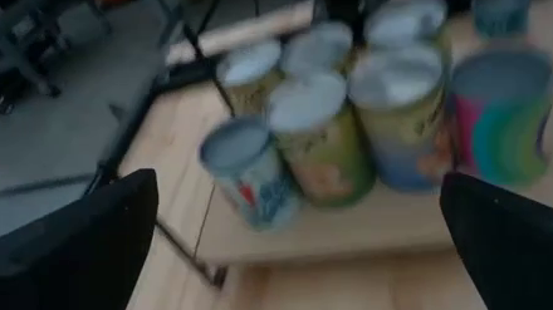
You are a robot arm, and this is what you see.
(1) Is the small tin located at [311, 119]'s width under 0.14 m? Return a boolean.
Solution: true
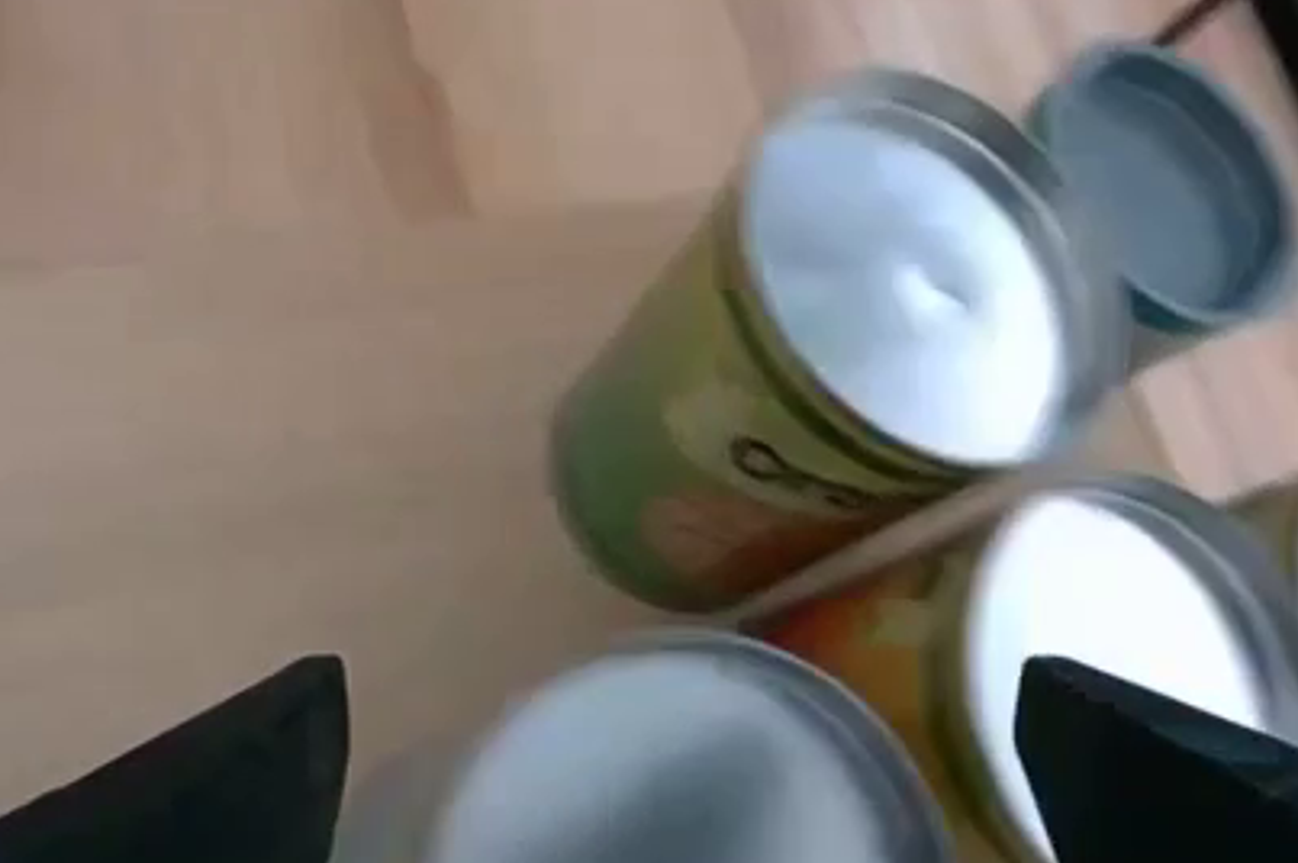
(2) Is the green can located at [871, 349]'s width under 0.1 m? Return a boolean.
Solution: true
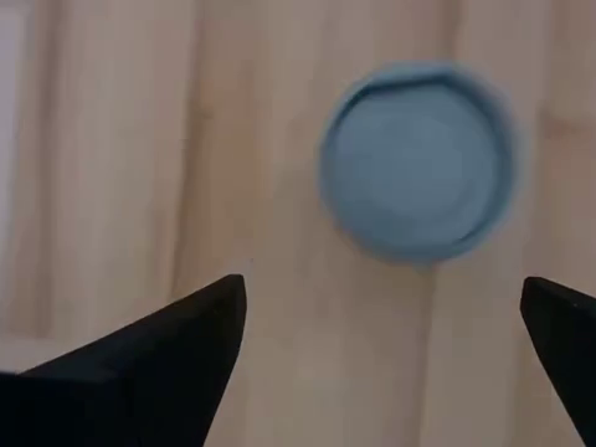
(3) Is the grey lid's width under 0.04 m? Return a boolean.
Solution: false
